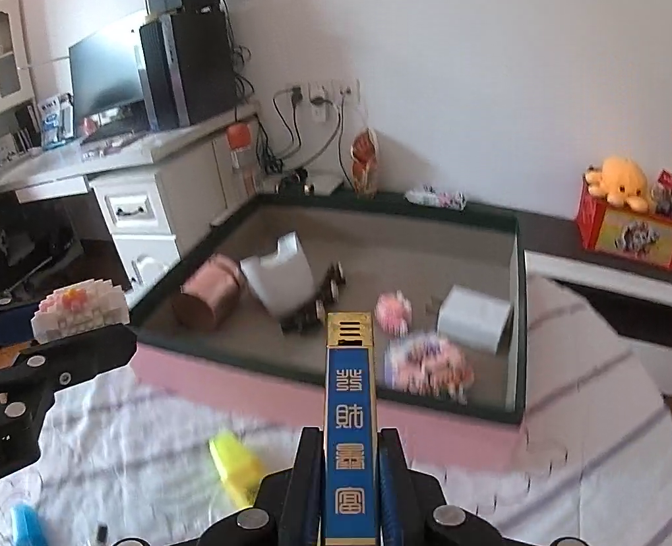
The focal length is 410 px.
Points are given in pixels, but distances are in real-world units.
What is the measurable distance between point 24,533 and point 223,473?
0.497ft

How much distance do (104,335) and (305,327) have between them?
0.19 metres

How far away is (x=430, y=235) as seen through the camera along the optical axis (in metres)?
0.40

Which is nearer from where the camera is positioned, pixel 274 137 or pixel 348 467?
pixel 348 467

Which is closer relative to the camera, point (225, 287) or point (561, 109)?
point (225, 287)

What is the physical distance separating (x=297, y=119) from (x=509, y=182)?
2.407 feet

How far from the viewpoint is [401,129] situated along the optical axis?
49.34 inches

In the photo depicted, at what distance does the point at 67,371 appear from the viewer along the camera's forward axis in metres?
0.12

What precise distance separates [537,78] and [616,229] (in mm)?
493

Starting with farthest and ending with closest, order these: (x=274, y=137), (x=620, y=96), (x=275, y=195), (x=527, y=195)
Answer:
(x=274, y=137) > (x=527, y=195) > (x=620, y=96) > (x=275, y=195)

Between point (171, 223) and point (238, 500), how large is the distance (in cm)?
99.7

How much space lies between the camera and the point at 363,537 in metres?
0.08

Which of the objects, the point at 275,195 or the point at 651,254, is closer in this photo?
the point at 275,195

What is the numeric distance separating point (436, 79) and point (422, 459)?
3.855ft

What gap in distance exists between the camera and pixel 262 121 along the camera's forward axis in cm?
138.8

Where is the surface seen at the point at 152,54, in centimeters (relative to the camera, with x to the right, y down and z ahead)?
(-53.5, -67.1, 99.7)

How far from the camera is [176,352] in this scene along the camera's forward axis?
252 mm

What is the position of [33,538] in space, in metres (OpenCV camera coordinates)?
(-0.197, 0.156, 0.162)

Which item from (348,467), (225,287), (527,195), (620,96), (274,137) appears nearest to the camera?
(348,467)

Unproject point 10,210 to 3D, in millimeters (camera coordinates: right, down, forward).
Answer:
(-1460, -358, 1391)

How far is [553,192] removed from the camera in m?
1.17

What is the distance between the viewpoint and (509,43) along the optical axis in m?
0.98

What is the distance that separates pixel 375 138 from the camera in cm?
129.9
